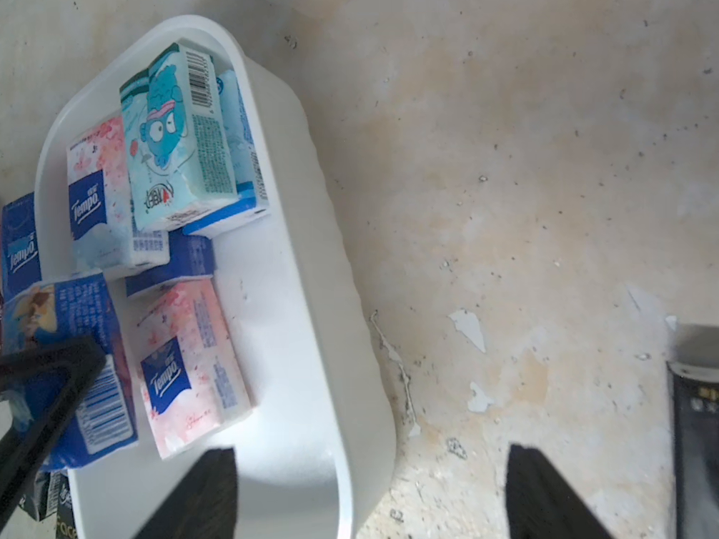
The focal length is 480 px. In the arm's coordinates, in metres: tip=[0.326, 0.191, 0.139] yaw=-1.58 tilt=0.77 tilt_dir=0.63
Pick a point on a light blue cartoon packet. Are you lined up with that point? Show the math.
Light blue cartoon packet: pixel (170, 97)
Spot straight below the gripper: (501, 369)
Offset right in the image ≈ -0.129 m
Offset up in the image ≈ 0.111 m
Image right, in the arm's axes = (cos(yaw), sin(yaw)) = (cos(-1.58), sin(-1.58)) = (-0.009, -1.000)
Image up, in the arm's axes = (-sin(yaw), cos(yaw)) = (1.000, -0.009)
Move = offset right * image right + offset up * image up = -0.129 * (-0.009, -1.000) + 0.111 * (1.000, -0.009) = (0.112, 0.128) m
New position = tip + move = (0.326, 0.191) + (0.112, 0.128) = (0.438, 0.319) m
Length of the move = sqrt(0.112^2 + 0.128^2) = 0.170 m
Lined up (within 0.02 m)? 0.170 >= 0.02, so no
